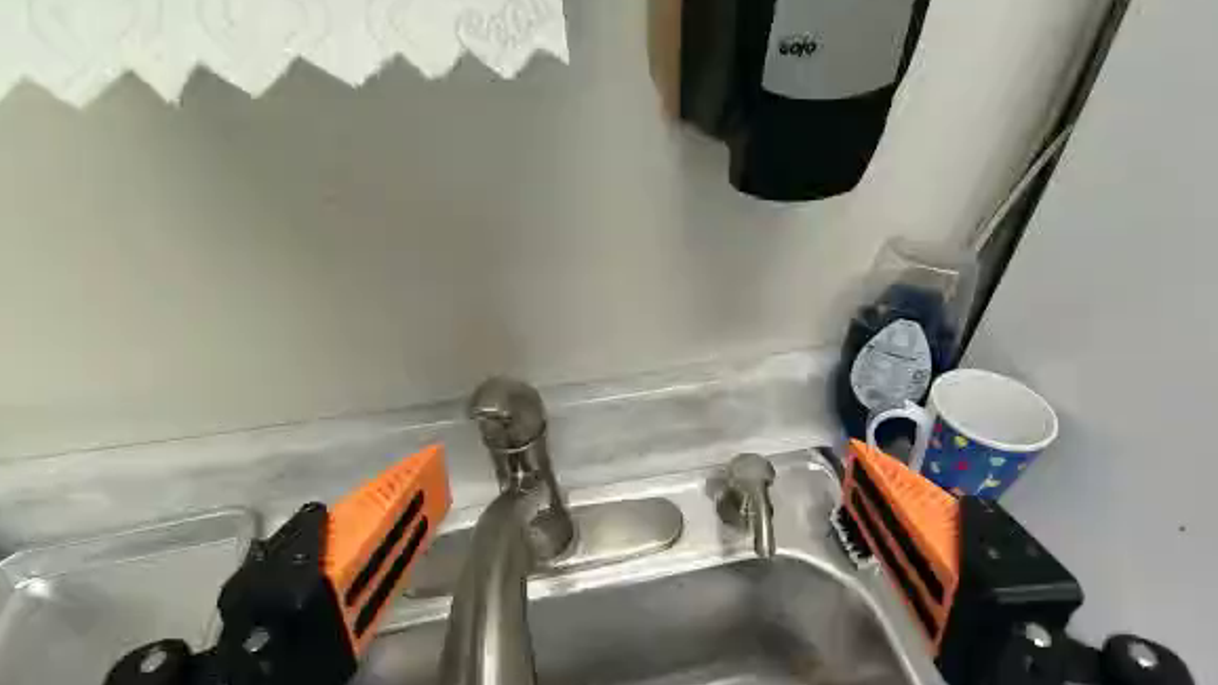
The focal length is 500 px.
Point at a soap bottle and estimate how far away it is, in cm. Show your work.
Pixel: (900, 348)
Opposite edges: (882, 410), (932, 245)
Span in the image = sqrt((932 - 882)^2 + (410 - 245)^2) = 172 px
Physical span: about 15.7 cm
Distance = focal length * physical span / span in the image = 500 * 15.7 / 172 = 45.6 cm
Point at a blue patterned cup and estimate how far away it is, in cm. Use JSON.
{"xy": [985, 424], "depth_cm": 39.2}
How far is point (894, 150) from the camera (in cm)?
40.2
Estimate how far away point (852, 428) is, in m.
0.515
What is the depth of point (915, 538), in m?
0.131
